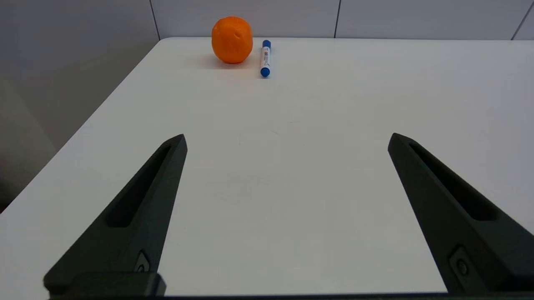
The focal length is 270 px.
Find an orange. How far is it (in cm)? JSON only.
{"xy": [230, 31], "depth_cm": 44.9}
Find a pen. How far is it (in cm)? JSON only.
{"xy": [265, 50], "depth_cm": 50.8}
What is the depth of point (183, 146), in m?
0.12
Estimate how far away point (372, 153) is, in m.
0.31
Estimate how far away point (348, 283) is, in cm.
19.6
